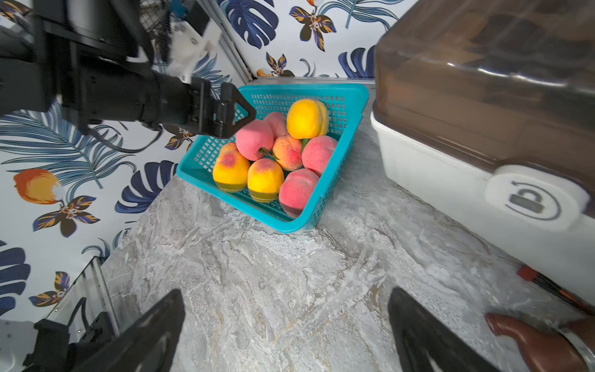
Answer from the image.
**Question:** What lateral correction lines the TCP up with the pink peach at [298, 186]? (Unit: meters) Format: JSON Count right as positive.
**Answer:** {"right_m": 0.014}

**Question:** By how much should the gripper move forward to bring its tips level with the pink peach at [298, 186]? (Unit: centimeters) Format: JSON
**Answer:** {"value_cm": 23.3}

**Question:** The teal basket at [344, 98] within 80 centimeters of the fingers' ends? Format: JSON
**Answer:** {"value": true}

